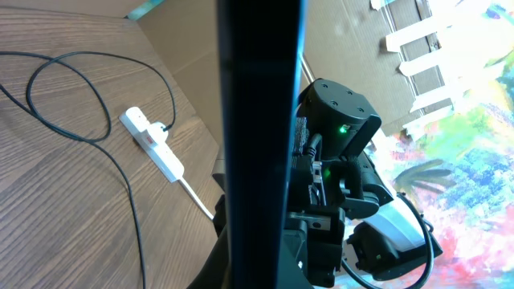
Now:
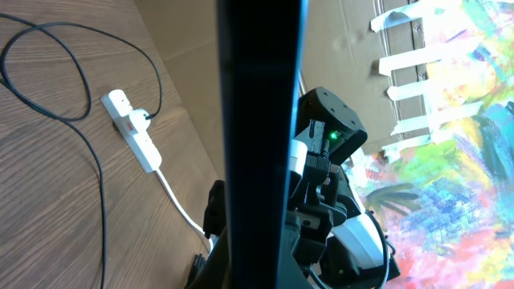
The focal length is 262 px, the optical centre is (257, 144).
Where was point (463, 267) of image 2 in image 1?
[513, 241]
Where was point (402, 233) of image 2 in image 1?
[440, 212]
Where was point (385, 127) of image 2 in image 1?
[403, 104]
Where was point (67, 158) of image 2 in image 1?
[96, 176]
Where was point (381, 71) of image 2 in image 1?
[389, 49]
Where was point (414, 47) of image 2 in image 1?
[420, 18]
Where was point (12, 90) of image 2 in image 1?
[40, 119]
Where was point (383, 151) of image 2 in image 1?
[405, 129]
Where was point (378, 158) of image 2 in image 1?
[401, 138]
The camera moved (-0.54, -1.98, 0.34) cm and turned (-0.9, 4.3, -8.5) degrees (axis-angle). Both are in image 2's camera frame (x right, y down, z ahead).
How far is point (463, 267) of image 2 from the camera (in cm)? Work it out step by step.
Same point in image 1: (513, 241)
Lens distortion: small
Corrected for the turn = (513, 241) rotated by (0.9, -4.3, 8.5) degrees = (461, 263)
Disparity in y = 263 − 267 = -4 px, too small to triangulate
Depth by eye ≈ 122.0 cm
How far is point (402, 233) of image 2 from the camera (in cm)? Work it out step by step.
Same point in image 1: (440, 212)
Lens distortion: small
Corrected for the turn = (440, 212) rotated by (0.9, -4.3, 8.5) degrees = (401, 228)
Disparity in y = 228 − 233 = -5 px, too small to triangulate
Depth by eye ≈ 118.9 cm
